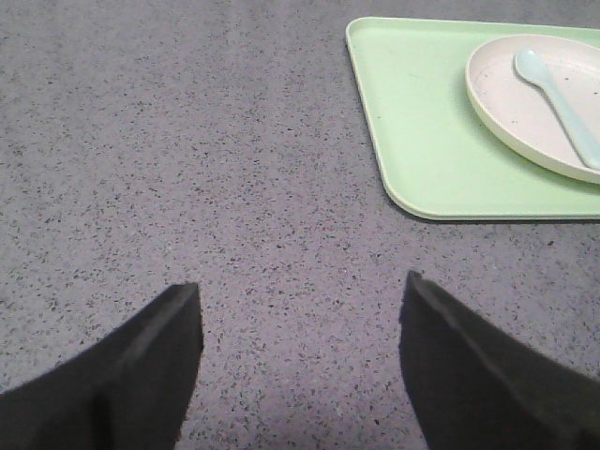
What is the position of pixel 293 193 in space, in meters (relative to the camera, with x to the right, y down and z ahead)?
(-0.005, -0.008, 0.336)

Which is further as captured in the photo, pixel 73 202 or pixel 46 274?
pixel 73 202

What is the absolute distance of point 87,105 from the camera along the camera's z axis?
0.38 m

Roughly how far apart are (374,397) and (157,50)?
355 millimetres

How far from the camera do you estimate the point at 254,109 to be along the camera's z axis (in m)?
0.39

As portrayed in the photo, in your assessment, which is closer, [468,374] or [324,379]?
[468,374]

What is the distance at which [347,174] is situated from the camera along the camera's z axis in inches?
13.94

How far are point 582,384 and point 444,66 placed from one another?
439 millimetres

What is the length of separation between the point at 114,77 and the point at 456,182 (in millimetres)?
300

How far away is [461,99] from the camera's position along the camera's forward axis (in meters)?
0.43

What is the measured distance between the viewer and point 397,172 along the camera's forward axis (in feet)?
1.18

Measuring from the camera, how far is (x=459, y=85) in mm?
444

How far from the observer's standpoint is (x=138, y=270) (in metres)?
0.28

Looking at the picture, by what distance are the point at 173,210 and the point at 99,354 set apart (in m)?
0.24

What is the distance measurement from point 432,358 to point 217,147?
288 millimetres

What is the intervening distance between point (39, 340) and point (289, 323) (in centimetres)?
13.5

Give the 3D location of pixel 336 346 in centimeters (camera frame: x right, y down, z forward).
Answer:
(2.0, 8.2, 26.5)

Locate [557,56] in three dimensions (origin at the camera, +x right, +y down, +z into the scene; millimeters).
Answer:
(261, -150, 471)

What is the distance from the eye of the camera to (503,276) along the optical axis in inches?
12.18

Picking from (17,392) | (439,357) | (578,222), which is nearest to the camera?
(17,392)

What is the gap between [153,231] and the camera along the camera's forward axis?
0.990 ft

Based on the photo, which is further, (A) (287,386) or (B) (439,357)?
(A) (287,386)

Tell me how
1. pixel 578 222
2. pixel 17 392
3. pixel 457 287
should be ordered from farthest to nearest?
pixel 578 222, pixel 457 287, pixel 17 392
